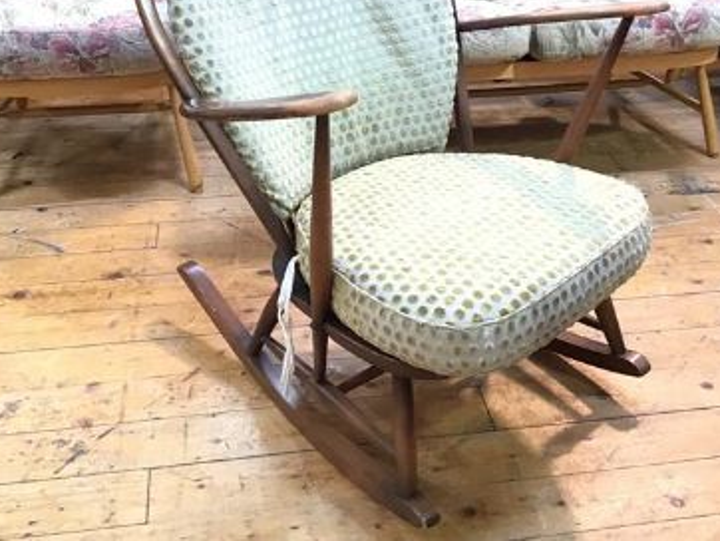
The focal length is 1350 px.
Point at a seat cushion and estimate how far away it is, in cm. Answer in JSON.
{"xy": [474, 253], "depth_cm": 178.9}
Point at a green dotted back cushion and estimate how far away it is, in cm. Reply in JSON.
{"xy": [309, 0], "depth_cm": 206.1}
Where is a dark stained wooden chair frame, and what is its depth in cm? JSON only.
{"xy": [313, 301], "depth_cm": 184.6}
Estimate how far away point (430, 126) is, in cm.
218.2
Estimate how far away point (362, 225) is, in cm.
188.1
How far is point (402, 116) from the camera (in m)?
2.150
